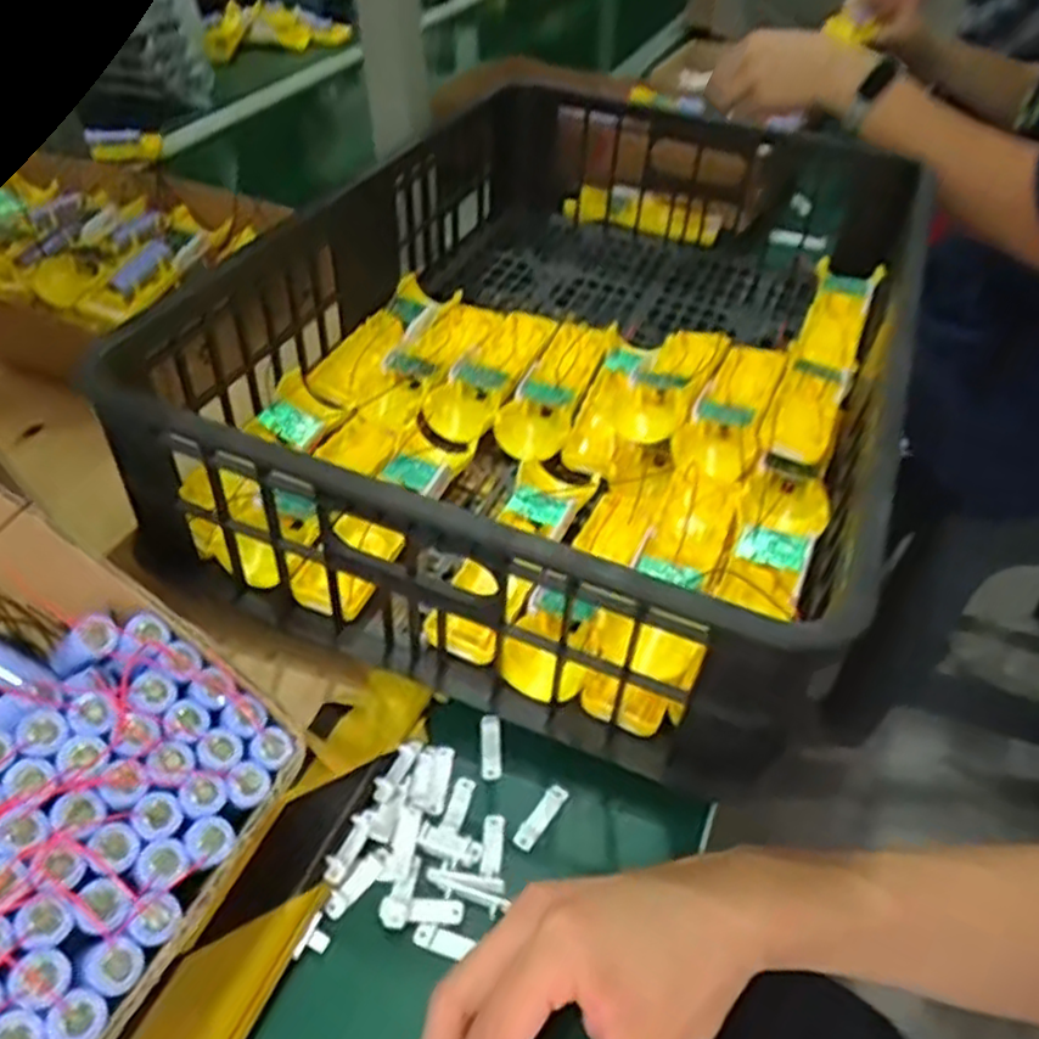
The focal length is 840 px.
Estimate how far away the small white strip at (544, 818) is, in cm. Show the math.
Edge pixels: (562, 787), (517, 849)
Physical size ≈ 3.8 cm
Size in pixels = √((562 − 517)² + (849 − 787)²) = 77 px
Depth = focal length × physical size ÷ size in pixels = 840 × 3.8 ÷ 77 = 41.5 cm
